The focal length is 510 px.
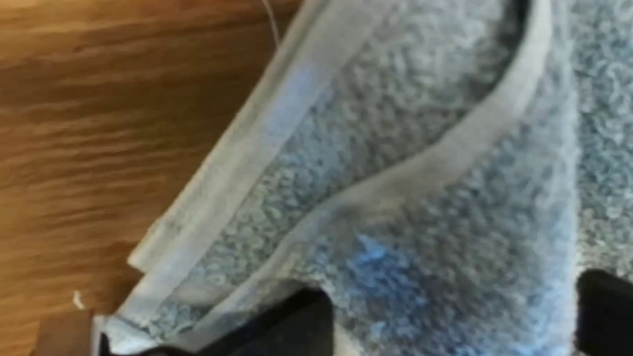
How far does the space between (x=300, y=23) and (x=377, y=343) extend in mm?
87

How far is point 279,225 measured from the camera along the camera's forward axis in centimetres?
13.3

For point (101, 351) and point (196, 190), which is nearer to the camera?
point (101, 351)

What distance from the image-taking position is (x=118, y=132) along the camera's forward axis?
126 millimetres

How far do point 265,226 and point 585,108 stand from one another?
87 millimetres

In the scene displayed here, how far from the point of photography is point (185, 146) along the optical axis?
129 mm

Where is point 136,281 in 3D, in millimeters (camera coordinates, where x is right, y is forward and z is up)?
(-48, 139, -28)

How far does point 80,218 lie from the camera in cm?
13.3

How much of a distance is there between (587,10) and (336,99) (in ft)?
0.21

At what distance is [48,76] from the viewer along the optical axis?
0.396 ft

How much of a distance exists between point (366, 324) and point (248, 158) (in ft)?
0.18

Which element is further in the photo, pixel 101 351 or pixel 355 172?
pixel 355 172

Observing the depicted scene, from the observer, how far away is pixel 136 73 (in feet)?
0.40

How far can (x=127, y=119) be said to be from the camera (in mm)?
125

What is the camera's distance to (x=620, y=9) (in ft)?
0.40

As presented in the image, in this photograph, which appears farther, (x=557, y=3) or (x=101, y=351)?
(x=557, y=3)

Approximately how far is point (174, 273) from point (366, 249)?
0.05 m

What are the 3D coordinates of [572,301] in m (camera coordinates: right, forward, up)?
(0.068, 0.131, -0.033)

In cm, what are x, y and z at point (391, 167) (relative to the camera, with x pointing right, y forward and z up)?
(1.8, 12.6, 0.2)

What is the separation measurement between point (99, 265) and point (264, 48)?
71 millimetres

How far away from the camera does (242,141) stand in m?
0.13
